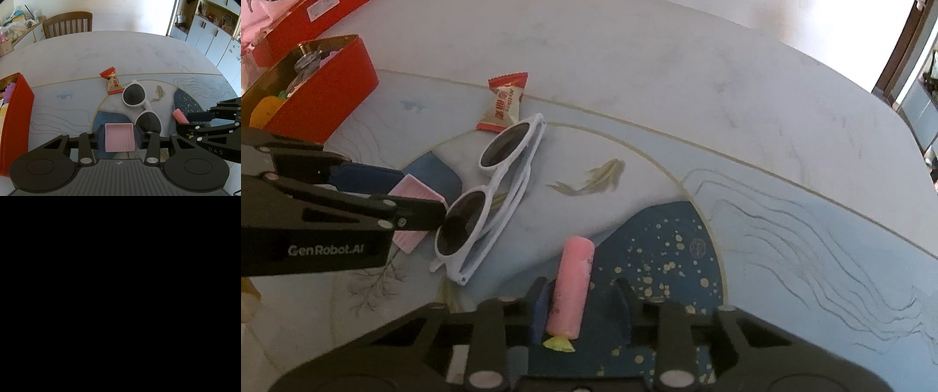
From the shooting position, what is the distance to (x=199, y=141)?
0.340ft

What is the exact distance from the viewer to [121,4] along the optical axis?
762 millimetres

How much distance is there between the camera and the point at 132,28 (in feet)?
3.27

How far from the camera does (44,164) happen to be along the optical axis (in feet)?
0.15

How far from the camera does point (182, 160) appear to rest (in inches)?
2.07

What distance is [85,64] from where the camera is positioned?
0.26m

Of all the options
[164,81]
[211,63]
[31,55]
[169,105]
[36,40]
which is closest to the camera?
[169,105]

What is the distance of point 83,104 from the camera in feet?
0.64

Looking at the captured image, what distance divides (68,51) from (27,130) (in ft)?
0.85

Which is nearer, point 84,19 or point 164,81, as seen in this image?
point 164,81

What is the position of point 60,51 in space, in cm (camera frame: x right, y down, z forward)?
(-18.6, -15.3, 29.9)

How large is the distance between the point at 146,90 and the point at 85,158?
0.19 m

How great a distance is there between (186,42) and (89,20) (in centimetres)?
75.9

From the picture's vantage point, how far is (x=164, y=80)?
253 millimetres

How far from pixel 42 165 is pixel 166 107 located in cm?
21.2

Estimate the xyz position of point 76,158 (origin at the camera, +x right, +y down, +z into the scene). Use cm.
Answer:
(-6.1, 8.2, 13.8)

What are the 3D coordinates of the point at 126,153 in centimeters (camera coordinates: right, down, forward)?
(1.0, 7.6, 14.8)

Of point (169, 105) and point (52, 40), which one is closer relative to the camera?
point (169, 105)

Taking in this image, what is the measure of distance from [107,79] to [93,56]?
0.10 metres

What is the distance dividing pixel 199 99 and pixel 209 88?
0.297ft

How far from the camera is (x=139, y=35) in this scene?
41.1cm

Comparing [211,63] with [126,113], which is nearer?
[126,113]

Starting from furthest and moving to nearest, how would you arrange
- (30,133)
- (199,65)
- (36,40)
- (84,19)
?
(84,19) → (36,40) → (199,65) → (30,133)
